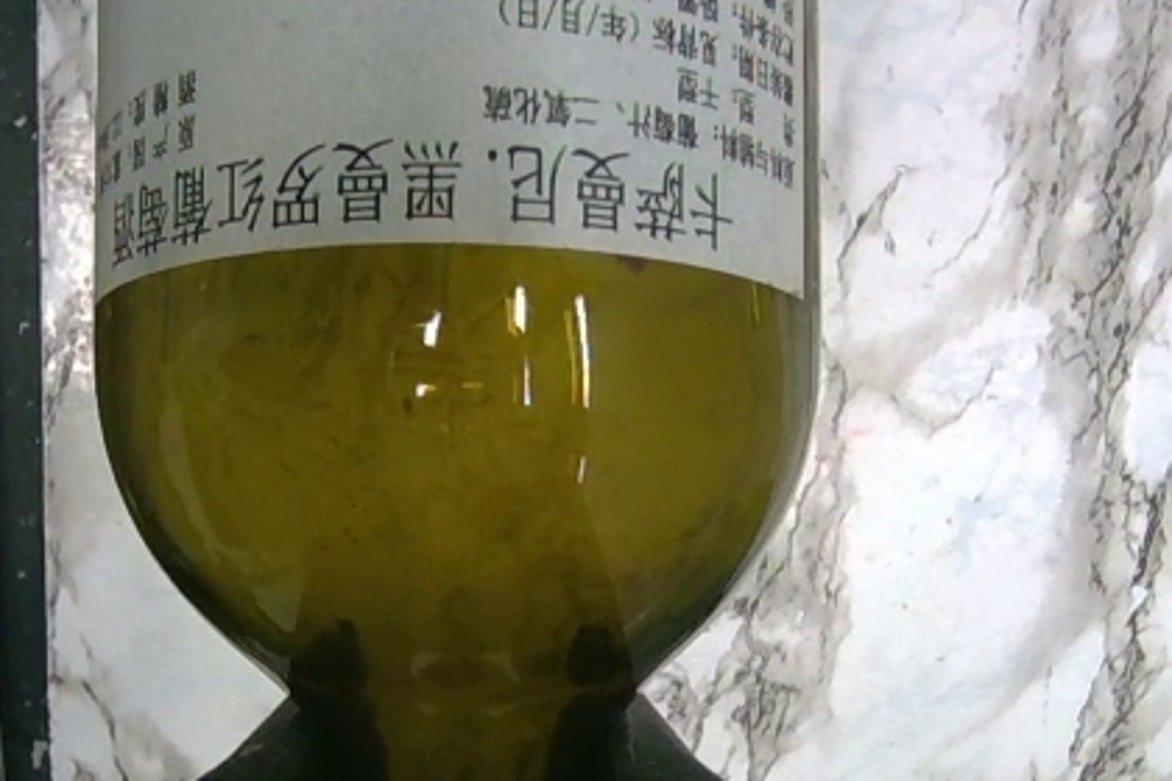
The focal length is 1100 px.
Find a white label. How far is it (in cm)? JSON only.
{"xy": [358, 57], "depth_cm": 8.3}
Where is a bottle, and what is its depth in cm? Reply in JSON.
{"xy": [456, 316], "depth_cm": 8.5}
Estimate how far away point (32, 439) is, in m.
0.266
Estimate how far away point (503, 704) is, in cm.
10.3
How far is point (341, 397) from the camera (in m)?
0.089
